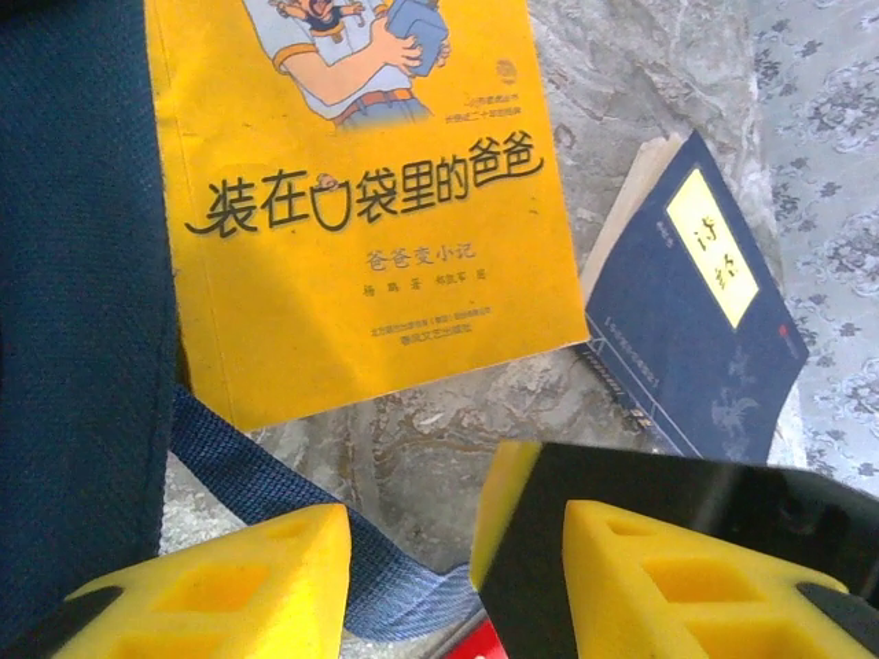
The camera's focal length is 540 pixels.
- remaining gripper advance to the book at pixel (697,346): 18.1 centimeters
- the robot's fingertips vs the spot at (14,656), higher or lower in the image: Higher
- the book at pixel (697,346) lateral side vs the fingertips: Right
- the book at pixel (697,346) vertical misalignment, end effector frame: Down 5.6 centimeters
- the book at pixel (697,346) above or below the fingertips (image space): Above
